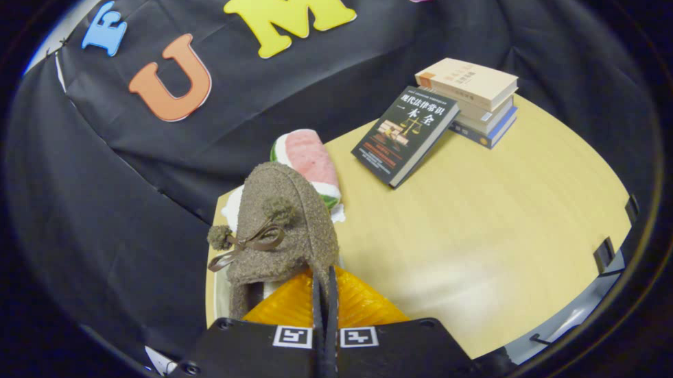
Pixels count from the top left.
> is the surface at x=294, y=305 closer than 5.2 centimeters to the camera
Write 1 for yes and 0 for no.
0
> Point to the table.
x=492, y=229
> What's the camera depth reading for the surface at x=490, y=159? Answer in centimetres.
Roughly 43 centimeters from the viewpoint.
